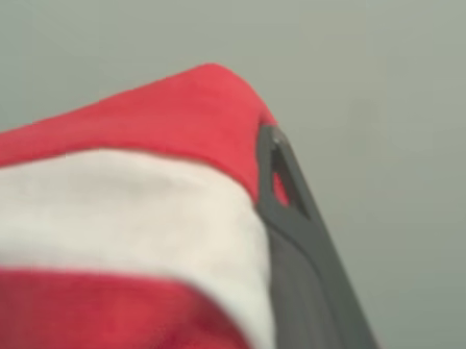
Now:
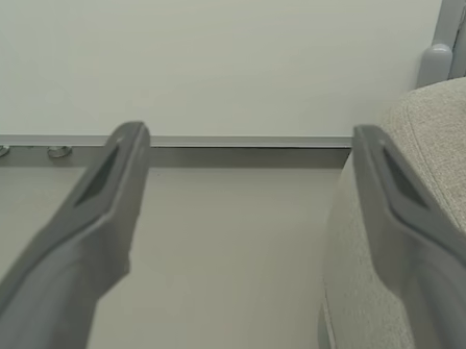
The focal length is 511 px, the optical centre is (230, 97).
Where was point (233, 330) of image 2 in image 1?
out of view
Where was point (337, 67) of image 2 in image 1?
out of view
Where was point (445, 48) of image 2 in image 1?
out of view
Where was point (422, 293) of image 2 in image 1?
on the gripper
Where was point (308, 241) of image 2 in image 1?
out of view
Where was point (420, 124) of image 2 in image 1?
out of view
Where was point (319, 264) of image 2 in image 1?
out of view
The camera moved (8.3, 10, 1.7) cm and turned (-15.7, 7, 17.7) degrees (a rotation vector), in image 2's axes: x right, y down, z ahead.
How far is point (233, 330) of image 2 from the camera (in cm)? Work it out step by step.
Same point in image 1: out of view, so can't triangulate
Depth ~ 59.3 cm
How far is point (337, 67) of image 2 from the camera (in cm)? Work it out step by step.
Same point in image 1: out of view, so can't triangulate
Depth ~ 71.3 cm
